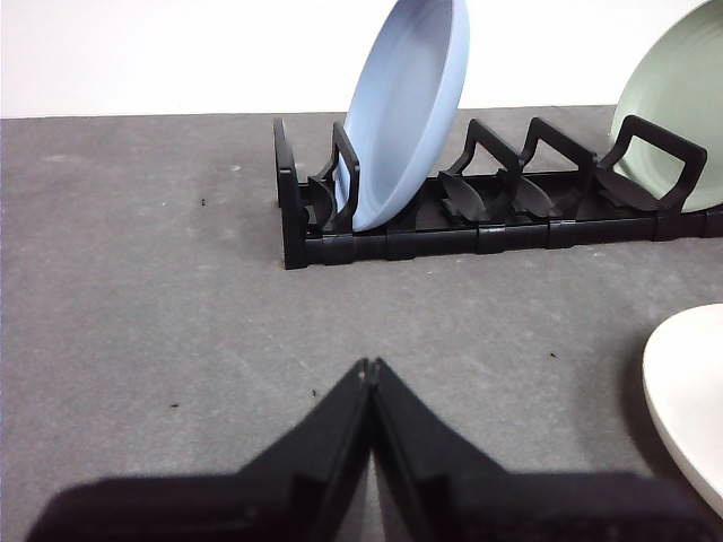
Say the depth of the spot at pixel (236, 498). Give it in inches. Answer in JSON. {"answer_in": 2}
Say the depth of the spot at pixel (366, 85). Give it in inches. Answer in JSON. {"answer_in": 18}
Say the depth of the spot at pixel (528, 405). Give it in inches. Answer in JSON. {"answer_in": 11}
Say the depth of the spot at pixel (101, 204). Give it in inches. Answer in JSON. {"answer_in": 18}
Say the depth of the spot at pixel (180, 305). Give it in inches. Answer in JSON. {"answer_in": 13}
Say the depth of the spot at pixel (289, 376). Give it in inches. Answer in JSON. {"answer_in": 11}
